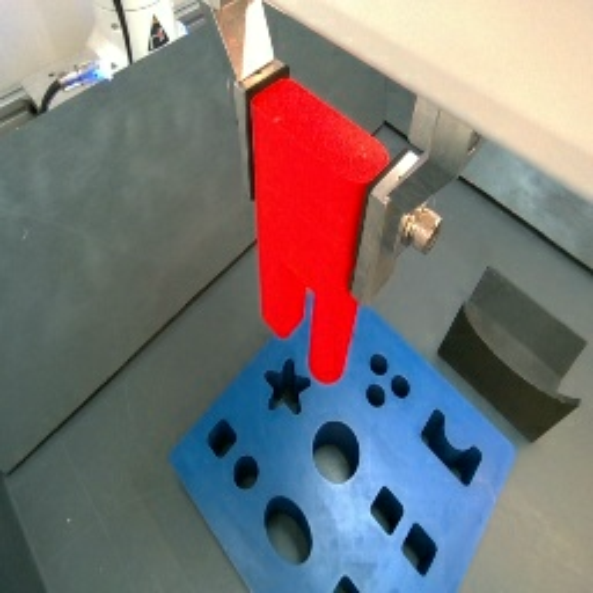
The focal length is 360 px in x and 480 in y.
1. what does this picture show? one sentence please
a gripper holds a red two-pronged piece above a blue board with variously shaped holes, with a dark curved block off to the side.
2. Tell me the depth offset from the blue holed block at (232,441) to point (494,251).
14.6 cm
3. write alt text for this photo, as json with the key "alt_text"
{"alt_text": "a robot gripper holding a red two-pronged piece over a blue board with shaped holes, inside a grey-walled bin"}
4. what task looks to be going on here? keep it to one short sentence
it looks like a shape-insertion task, with a held piece to be fitted into matching holes.
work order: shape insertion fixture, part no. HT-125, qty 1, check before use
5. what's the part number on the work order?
HT-125
